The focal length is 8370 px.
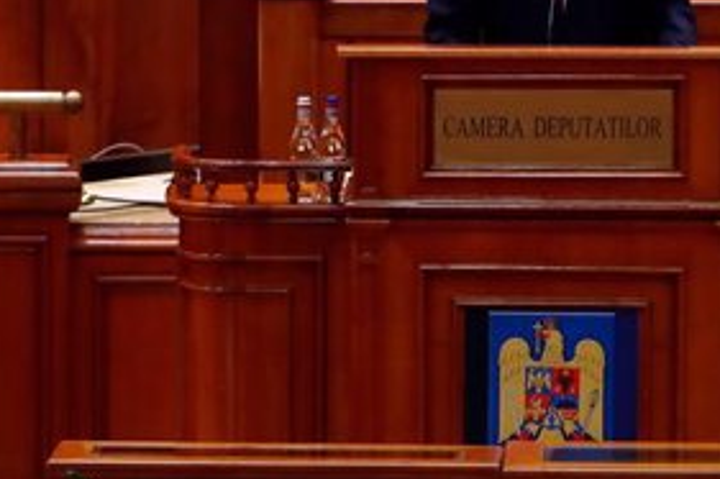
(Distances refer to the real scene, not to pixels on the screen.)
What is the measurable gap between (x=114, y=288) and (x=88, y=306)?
6cm

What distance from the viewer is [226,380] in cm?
1410

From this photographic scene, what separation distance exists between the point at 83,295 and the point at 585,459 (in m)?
2.85

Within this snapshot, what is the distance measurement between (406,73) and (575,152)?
1.09 feet

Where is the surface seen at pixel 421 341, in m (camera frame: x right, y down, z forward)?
(0.10, 0.17, 13.90)

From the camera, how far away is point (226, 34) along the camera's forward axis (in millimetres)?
17239

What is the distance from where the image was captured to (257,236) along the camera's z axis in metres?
14.1

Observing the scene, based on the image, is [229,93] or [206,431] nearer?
[206,431]

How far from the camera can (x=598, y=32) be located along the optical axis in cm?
1465

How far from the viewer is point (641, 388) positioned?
13.8 meters

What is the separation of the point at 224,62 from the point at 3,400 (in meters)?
2.59

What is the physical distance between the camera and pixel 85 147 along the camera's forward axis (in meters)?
18.0

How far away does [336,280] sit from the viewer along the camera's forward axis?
1404cm

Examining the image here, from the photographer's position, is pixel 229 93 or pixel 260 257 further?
pixel 229 93

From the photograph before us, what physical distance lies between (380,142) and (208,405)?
0.63 meters

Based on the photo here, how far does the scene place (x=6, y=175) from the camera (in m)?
14.8

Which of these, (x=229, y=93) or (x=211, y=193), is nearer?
(x=211, y=193)

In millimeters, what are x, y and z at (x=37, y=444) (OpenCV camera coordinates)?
(-571, 362, 14814)

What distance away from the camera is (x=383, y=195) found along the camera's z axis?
1384 cm

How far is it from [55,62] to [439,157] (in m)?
4.10

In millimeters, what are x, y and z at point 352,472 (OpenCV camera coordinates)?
(-11, 344, 12342)
